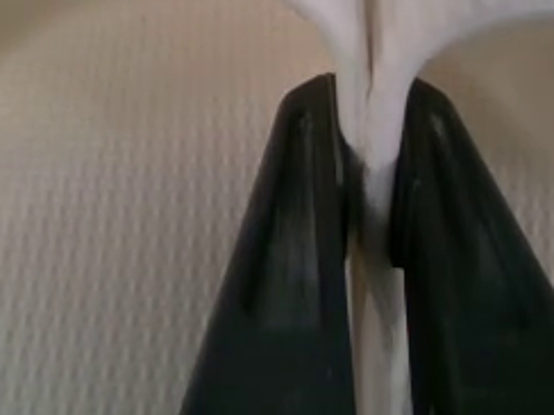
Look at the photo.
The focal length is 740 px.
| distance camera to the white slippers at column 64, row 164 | 0.206 m. |
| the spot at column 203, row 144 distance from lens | 0.203 m. |
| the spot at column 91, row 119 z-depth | 0.209 m. |
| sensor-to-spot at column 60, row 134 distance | 0.208 m. |
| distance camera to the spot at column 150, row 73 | 0.209 m. |
